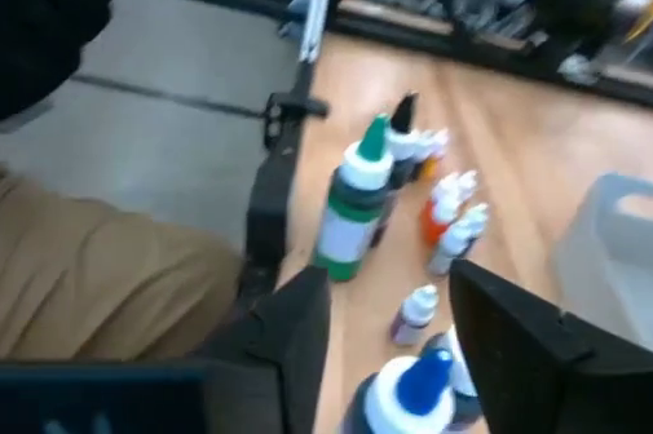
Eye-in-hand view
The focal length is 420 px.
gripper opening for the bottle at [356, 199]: 3.2 cm.
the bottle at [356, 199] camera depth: 23.7 cm.
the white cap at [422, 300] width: 1.9 cm.
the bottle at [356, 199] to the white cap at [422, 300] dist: 6.8 cm.
